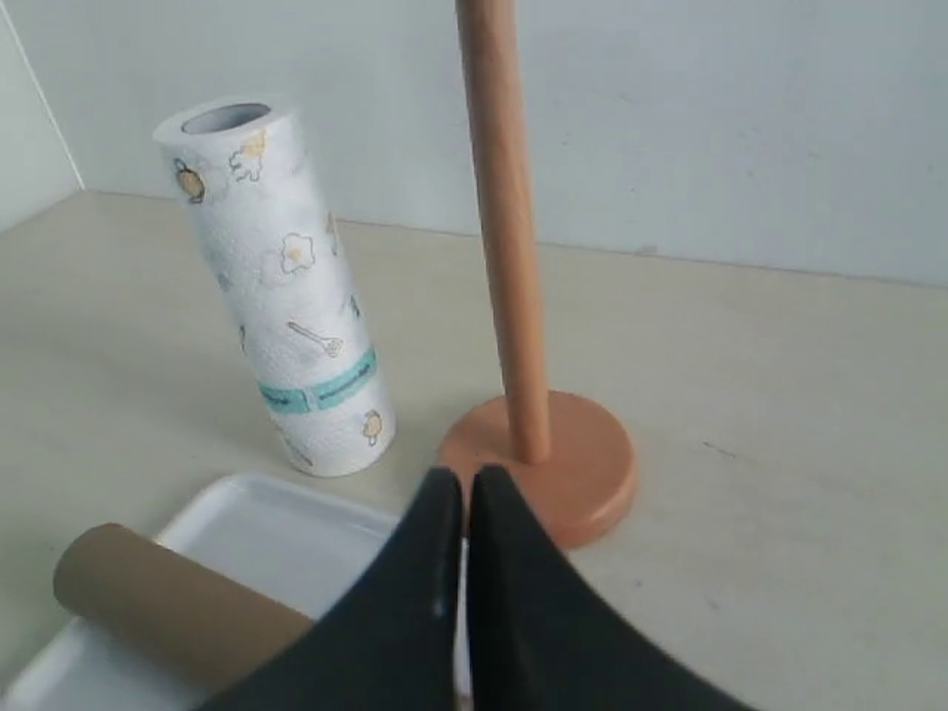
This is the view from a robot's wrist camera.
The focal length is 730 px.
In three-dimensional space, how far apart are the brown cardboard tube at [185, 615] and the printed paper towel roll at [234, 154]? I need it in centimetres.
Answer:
Somewhere around 23.1cm.
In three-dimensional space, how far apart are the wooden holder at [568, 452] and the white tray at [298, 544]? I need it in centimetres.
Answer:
Somewhere around 17.8cm.
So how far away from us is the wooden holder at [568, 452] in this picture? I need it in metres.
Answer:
The wooden holder at [568, 452] sits about 0.458m away.
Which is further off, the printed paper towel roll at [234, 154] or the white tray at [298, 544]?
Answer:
The white tray is further.
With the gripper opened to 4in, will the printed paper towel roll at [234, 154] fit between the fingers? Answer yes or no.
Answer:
Yes
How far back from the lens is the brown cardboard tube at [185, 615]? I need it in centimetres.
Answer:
Somewhere near 35.6cm.
